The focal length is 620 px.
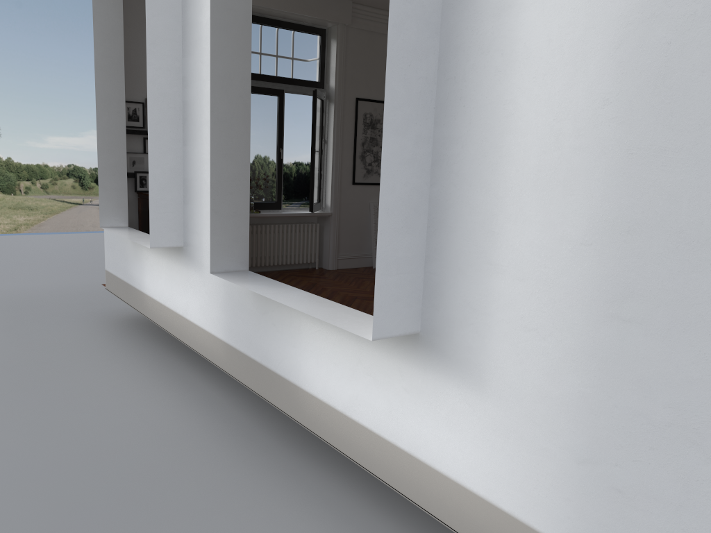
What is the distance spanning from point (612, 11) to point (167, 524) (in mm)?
3355

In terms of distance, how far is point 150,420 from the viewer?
16.0 feet

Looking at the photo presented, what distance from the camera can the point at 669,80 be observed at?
1965 millimetres

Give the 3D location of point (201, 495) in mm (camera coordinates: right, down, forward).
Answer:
(-961, 1350, 3846)

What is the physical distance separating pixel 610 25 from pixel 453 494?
2.09 metres

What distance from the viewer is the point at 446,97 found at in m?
2.76

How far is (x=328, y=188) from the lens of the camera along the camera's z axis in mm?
9534

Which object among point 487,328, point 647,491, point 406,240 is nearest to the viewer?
point 647,491

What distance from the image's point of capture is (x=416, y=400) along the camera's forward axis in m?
3.08

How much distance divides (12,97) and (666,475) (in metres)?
10.5

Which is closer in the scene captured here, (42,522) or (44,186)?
(42,522)

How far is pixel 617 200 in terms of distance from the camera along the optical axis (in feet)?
7.01

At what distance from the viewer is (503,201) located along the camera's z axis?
2540 mm

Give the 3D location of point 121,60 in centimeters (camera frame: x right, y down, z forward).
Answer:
(-244, -229, 642)

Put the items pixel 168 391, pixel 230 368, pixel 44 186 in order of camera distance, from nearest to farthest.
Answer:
pixel 230 368
pixel 168 391
pixel 44 186

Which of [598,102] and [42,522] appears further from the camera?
[42,522]

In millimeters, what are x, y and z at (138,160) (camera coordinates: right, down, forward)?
(-2690, -1480, 7633)

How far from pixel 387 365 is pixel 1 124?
9013 mm

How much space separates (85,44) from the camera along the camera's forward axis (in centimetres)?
1010

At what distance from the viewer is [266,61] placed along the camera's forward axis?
345 inches

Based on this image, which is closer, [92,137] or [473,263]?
[473,263]

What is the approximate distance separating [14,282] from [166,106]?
19.7 feet

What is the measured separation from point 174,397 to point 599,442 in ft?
13.1
